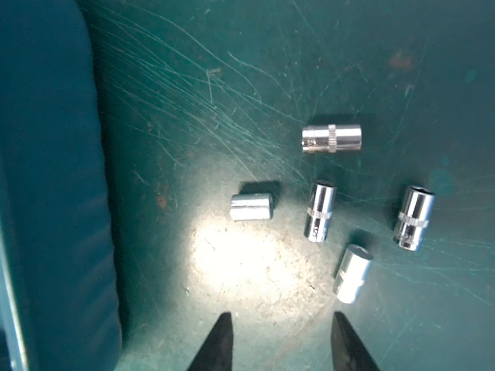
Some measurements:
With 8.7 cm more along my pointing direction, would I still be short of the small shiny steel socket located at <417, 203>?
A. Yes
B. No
B. No
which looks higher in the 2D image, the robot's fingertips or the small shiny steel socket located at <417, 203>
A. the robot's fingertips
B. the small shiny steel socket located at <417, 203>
B. the small shiny steel socket located at <417, 203>
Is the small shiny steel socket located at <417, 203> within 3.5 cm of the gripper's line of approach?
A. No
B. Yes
A. No
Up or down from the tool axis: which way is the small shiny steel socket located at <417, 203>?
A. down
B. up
B. up
